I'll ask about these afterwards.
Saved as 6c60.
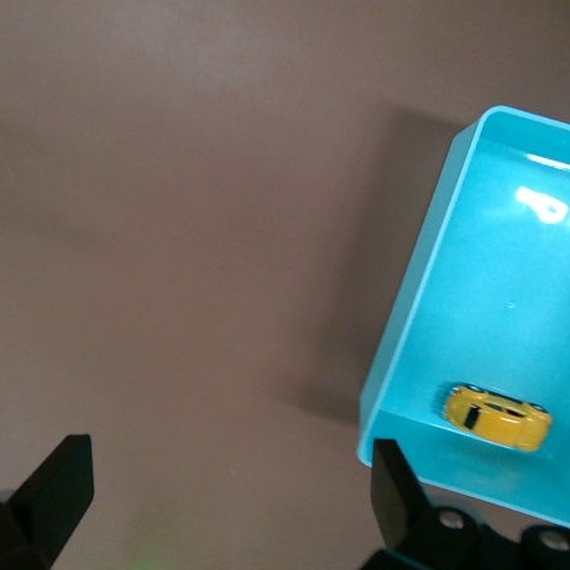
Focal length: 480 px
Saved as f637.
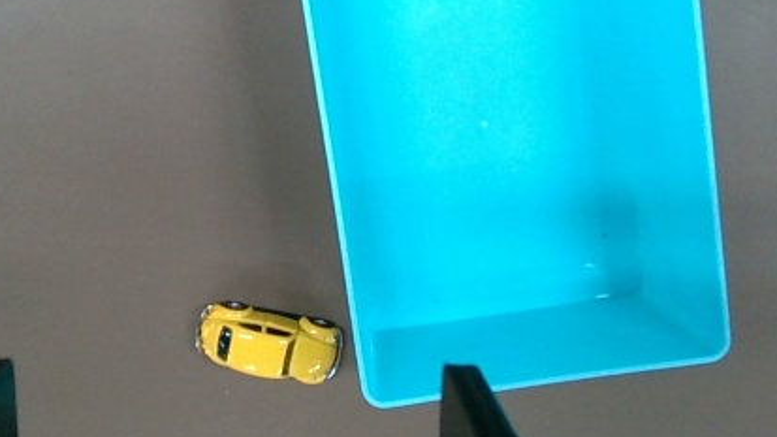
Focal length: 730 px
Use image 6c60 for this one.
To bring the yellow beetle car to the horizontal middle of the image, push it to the left.
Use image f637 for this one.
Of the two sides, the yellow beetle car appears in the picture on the left.
